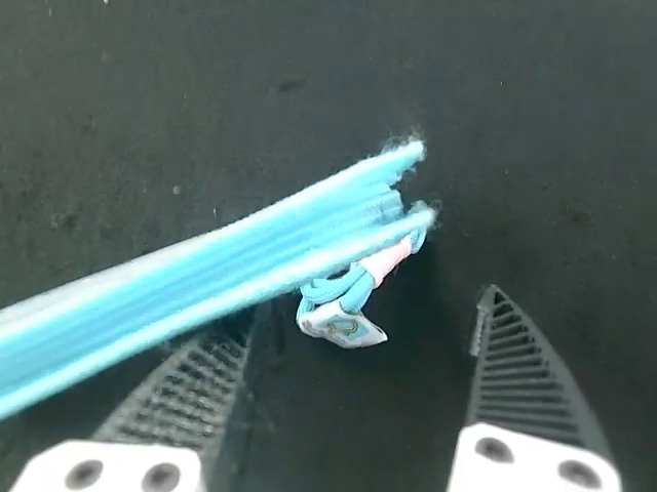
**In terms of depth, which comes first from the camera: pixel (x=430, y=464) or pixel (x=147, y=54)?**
pixel (x=430, y=464)

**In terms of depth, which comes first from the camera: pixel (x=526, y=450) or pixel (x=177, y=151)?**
pixel (x=526, y=450)

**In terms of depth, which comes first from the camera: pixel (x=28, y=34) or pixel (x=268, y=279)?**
pixel (x=268, y=279)

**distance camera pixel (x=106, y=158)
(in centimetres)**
~27.7cm

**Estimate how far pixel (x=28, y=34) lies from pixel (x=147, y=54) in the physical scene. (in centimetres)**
~10.6cm

